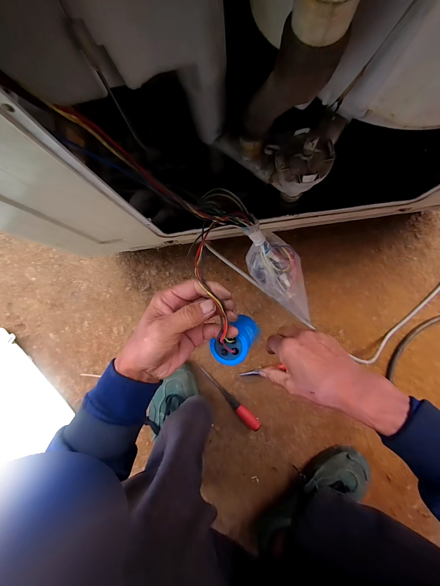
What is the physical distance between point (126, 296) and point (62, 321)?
0.168 meters

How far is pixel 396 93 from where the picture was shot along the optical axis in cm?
18.4

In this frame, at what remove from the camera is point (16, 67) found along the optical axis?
182 millimetres

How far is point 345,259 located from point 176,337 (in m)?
0.406

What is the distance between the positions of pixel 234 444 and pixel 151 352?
38.6 cm

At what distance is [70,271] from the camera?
0.564 m

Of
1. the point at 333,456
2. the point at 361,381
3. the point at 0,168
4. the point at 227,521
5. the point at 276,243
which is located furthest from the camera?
the point at 227,521

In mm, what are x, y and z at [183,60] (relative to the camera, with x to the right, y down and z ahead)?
(-33, -210, 218)

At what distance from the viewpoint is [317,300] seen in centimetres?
50.1

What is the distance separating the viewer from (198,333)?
1.019 feet

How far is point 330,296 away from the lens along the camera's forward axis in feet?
1.639

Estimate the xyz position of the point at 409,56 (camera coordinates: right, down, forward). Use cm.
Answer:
(12.6, -15.8, 16.1)

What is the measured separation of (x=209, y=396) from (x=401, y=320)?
1.384 feet

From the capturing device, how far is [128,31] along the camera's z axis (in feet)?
0.627

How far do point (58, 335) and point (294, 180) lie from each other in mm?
589

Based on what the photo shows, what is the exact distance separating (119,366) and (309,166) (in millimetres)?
313

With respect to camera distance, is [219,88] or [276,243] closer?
[219,88]

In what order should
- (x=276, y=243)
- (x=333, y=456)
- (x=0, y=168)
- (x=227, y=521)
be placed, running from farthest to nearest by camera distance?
(x=227, y=521) → (x=333, y=456) → (x=276, y=243) → (x=0, y=168)

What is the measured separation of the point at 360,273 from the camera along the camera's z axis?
496 mm

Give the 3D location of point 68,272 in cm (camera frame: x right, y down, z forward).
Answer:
(-35.5, -4.7, 56.5)

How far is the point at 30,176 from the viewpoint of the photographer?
0.239 metres

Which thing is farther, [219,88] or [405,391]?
[405,391]

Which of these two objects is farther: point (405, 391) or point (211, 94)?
point (405, 391)
